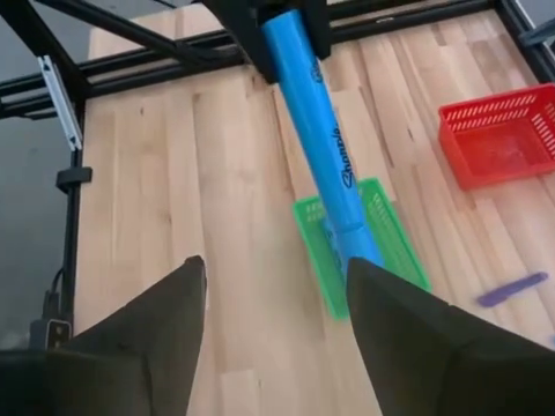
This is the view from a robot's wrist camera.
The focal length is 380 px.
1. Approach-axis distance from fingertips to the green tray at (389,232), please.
32.5 cm ahead.
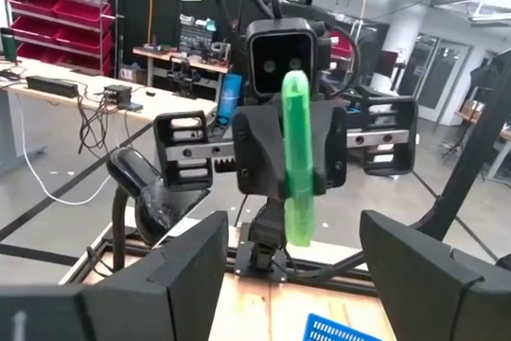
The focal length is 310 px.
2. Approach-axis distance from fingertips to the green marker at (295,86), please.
3.1 cm ahead.
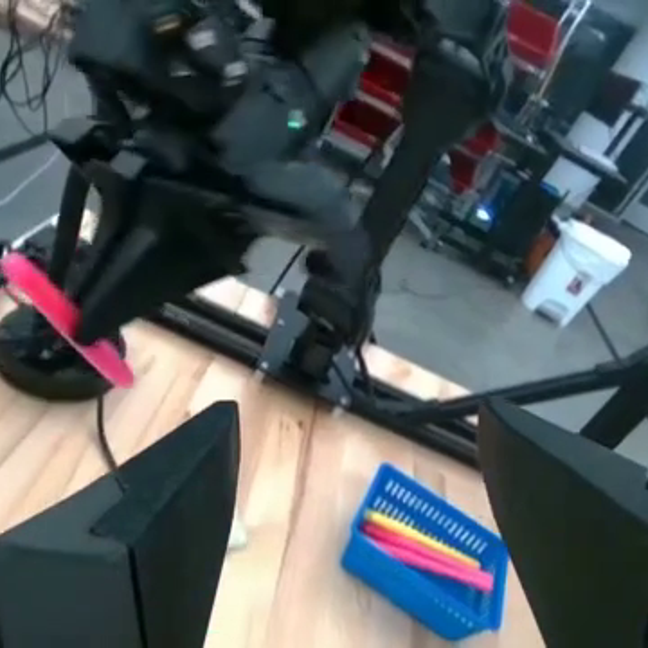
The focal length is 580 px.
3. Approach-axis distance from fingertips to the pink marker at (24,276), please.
12.5 cm ahead.
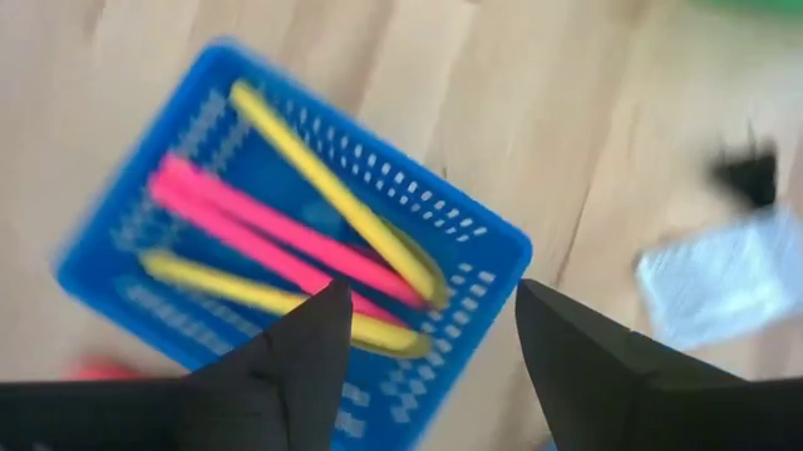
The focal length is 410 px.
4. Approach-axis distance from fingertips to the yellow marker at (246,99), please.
8.2 cm ahead.
